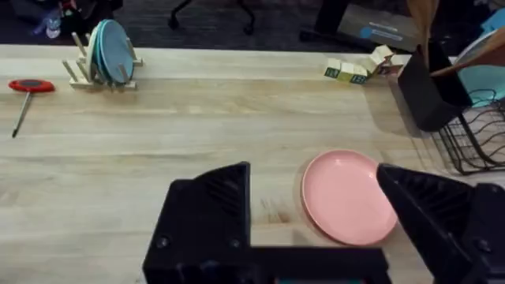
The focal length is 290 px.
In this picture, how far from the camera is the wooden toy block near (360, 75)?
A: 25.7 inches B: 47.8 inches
A

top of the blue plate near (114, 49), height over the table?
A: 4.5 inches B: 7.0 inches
A

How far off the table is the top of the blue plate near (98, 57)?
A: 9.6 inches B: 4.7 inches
B

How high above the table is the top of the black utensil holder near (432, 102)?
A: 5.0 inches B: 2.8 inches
A

